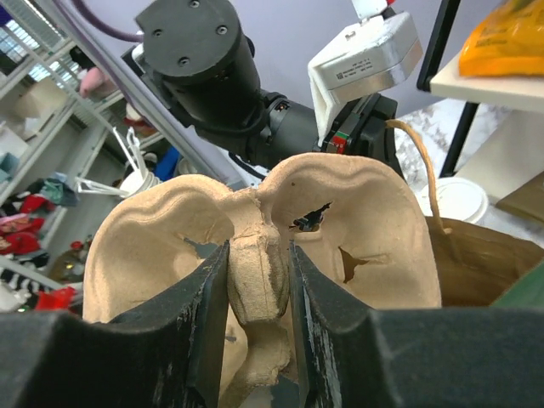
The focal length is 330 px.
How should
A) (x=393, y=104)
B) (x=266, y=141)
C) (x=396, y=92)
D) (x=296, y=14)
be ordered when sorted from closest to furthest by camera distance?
(x=393, y=104)
(x=266, y=141)
(x=296, y=14)
(x=396, y=92)

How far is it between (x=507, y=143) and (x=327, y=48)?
0.53m

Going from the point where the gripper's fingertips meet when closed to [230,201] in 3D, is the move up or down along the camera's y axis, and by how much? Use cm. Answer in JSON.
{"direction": "up", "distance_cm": 2.1}

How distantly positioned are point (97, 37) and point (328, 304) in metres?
0.73

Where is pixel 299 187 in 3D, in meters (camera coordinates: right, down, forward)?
(0.011, -0.008, 0.152)

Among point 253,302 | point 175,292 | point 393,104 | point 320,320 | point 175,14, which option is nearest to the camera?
point 320,320

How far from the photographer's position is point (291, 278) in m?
0.12

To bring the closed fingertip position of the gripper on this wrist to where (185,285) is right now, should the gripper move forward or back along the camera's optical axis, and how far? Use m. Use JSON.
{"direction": "back", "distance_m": 0.053}

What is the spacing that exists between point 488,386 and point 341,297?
5.7 cm

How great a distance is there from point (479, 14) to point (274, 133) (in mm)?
625

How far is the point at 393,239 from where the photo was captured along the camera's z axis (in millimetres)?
177

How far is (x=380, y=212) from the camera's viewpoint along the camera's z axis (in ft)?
0.58

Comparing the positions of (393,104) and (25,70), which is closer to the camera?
(393,104)

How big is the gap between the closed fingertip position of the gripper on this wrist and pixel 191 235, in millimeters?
37

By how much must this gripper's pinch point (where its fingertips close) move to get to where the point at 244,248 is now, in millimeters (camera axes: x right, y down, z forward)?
(-5, -4, -23)

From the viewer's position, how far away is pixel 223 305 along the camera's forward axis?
119 mm

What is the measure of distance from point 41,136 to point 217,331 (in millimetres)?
2429

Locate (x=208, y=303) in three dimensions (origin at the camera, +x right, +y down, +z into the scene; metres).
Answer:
(-0.018, 0.027, 0.092)

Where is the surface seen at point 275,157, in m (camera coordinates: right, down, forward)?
(0.001, -0.036, 0.249)

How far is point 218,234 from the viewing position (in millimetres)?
161

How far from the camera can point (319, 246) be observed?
0.596ft

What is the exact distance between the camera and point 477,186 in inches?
17.52

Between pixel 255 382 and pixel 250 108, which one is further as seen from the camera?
pixel 250 108

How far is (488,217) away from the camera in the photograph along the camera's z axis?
528 mm

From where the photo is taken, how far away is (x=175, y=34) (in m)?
0.19

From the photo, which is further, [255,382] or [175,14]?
[175,14]

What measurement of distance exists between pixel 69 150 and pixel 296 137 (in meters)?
2.65
